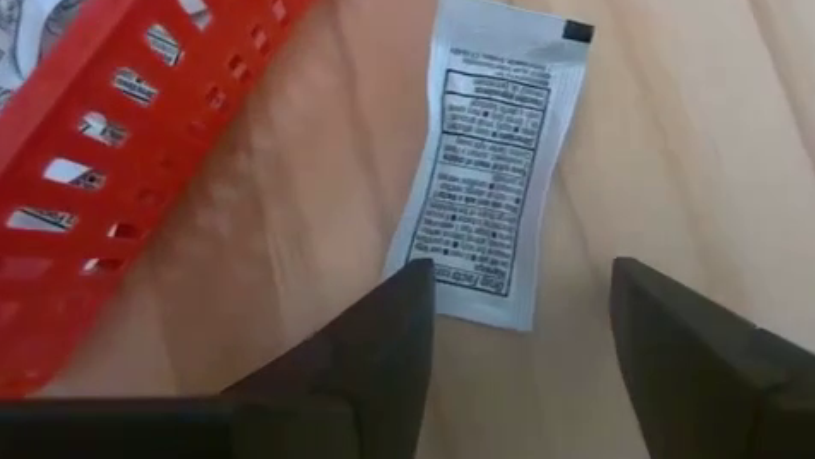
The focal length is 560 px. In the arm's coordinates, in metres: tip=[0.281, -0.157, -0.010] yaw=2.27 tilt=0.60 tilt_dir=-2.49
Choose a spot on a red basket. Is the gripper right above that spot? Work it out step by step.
Red basket: at (137, 132)
Where the gripper would land: (528, 281)
Offset right in the image ≈ -0.063 m
Offset up in the image ≈ 0.020 m
Image right, in the arm's axes = (cos(yaw), sin(yaw)) = (cos(2.27), sin(2.27)) = (-0.644, 0.765)
Image up, in the arm's axes = (-sin(yaw), cos(yaw)) = (-0.765, -0.644)
Move = offset right × image right + offset up × image up = -0.063 × (-0.644, 0.765) + 0.020 × (-0.765, -0.644) = (0.025, -0.061) m
New position = tip + move = (0.281, -0.157) + (0.025, -0.061) = (0.306, -0.218) m
Length of the move = √(0.025² + (-0.061)²) = 0.066 m
Lined up (within 0.02 m)? 0.066 ≥ 0.02, so no
